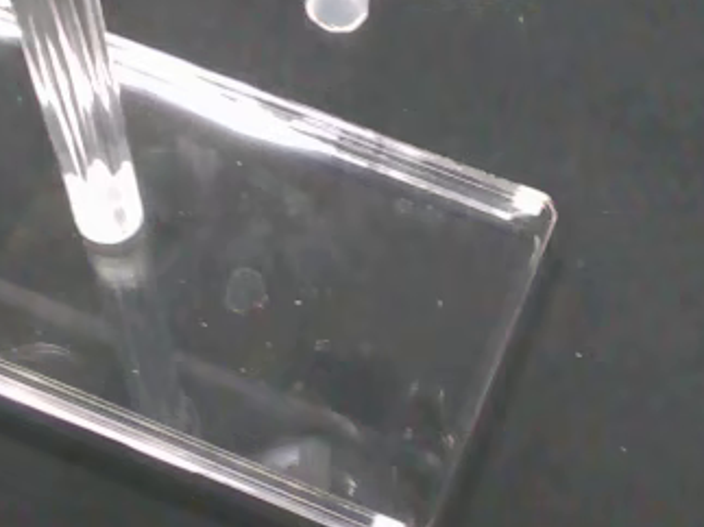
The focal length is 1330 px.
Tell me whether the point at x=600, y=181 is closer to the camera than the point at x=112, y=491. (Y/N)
N
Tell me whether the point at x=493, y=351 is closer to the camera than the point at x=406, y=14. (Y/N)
Y
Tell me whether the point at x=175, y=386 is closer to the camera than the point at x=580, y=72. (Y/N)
Y
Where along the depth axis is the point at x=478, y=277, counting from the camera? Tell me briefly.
Around 32.3 centimeters.
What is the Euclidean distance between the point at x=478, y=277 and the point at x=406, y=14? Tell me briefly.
Close to 8.2 centimeters.
